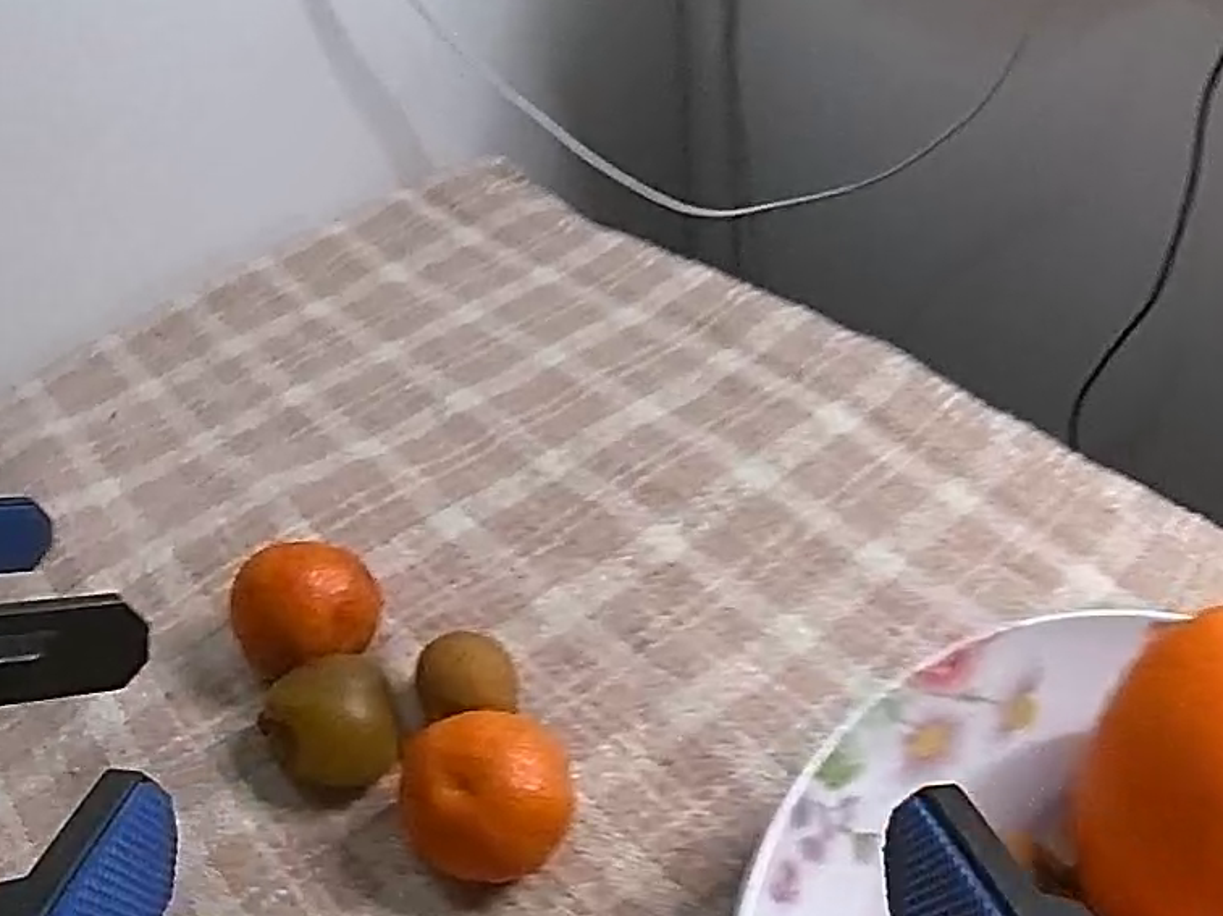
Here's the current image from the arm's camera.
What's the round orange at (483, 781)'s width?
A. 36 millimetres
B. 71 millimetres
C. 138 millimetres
A
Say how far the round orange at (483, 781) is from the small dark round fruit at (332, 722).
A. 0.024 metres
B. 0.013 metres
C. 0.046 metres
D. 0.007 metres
C
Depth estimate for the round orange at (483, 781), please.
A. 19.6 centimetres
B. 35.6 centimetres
A
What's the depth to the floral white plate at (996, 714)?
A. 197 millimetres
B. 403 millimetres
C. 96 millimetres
A
